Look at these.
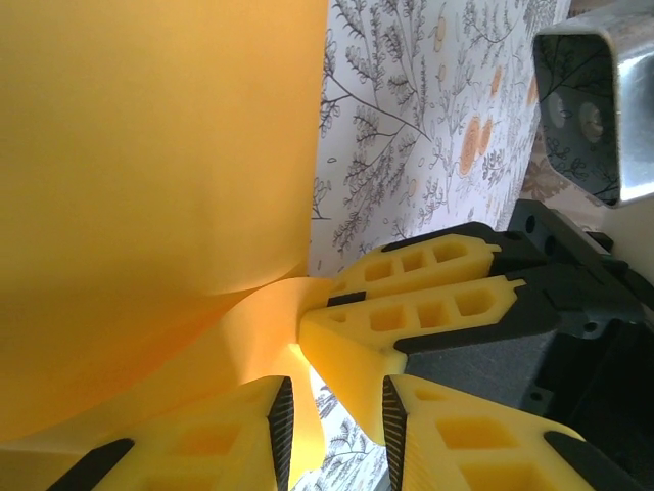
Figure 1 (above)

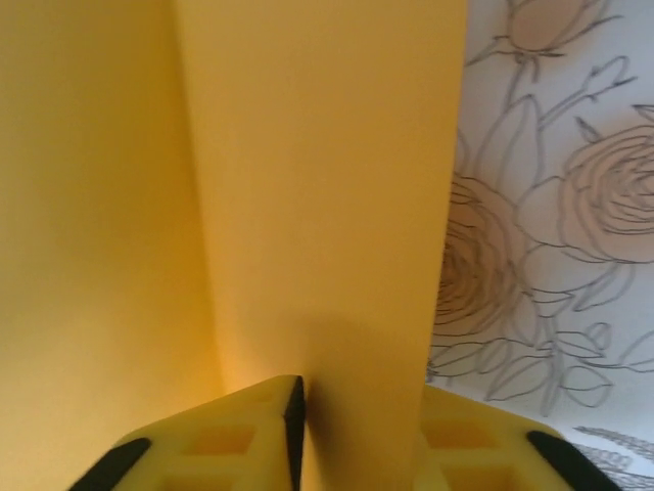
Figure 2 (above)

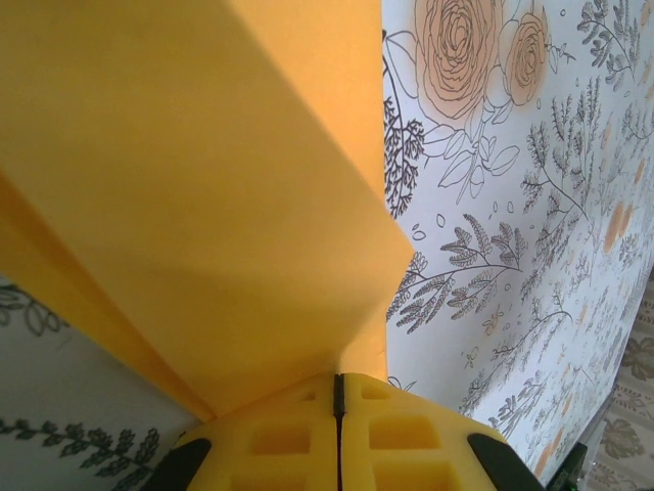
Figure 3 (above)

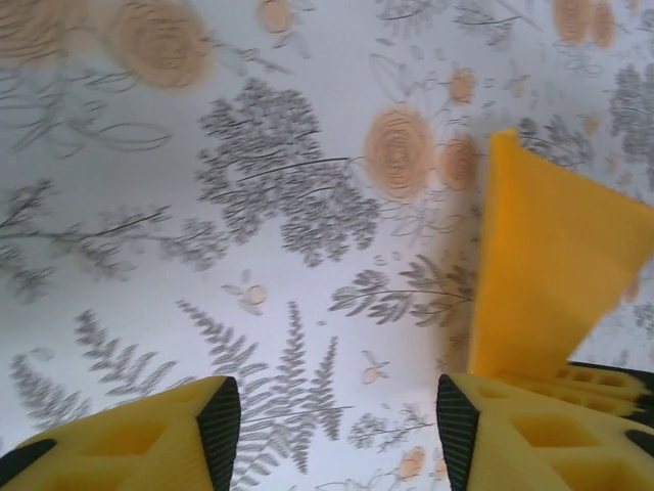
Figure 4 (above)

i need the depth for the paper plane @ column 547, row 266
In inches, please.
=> I'd estimate 7.1 inches.
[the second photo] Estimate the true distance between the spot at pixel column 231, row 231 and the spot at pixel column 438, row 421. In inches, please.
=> About 3.0 inches, straight-line.
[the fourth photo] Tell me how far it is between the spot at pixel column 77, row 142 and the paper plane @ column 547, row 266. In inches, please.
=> Somewhere around 7.5 inches.
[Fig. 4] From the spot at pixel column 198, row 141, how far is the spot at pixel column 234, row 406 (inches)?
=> The distance is about 3.4 inches.
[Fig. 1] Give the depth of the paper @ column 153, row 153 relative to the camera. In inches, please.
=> About 2.9 inches from the camera.
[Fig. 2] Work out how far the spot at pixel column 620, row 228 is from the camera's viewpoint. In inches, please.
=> 3.1 inches or so.
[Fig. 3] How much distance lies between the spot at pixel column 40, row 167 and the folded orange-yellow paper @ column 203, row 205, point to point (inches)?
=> Approximately 0.8 inches.
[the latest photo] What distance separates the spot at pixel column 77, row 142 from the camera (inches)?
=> Somewhere near 4.5 inches.
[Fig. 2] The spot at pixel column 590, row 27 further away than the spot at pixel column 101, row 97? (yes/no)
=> no
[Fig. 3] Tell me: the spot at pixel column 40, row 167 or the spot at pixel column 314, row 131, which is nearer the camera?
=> The spot at pixel column 40, row 167 is closest.
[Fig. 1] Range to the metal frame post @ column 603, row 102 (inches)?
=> That's 3.5 inches.
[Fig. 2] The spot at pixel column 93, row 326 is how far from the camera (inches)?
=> Estimated at 4.7 inches.
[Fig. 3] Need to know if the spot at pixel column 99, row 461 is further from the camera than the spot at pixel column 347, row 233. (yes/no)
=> no
